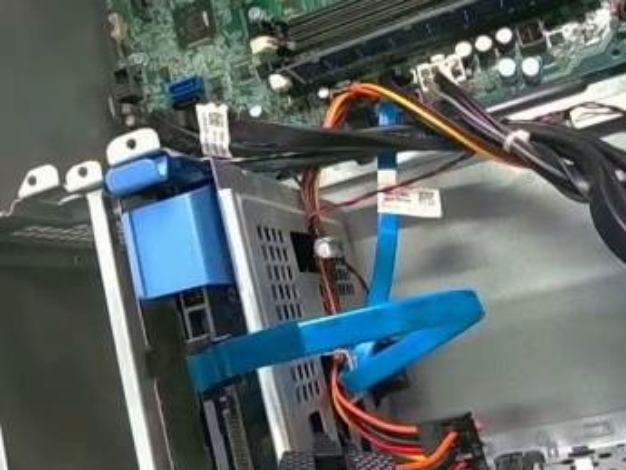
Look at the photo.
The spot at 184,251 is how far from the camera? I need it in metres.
0.202 metres
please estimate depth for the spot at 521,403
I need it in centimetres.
32.6 centimetres
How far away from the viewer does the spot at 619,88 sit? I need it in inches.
12.3 inches
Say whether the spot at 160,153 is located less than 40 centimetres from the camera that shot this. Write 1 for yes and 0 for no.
1
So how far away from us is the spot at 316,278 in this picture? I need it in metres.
0.274 metres
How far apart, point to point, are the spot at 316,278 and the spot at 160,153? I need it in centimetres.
8.9 centimetres
